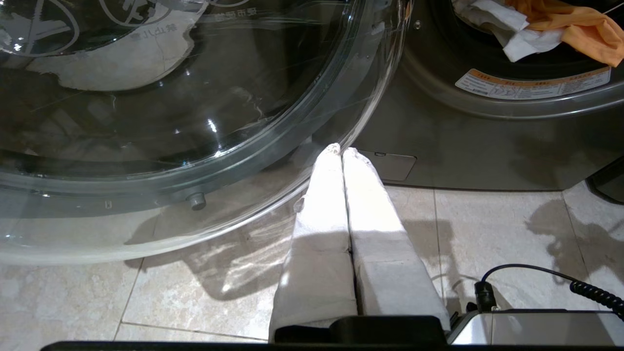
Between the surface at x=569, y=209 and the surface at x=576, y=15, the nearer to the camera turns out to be the surface at x=576, y=15.
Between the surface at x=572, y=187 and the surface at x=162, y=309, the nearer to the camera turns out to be the surface at x=162, y=309.
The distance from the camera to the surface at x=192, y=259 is 71.8 cm.
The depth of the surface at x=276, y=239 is 74.2 cm.
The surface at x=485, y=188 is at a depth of 78.7 cm.
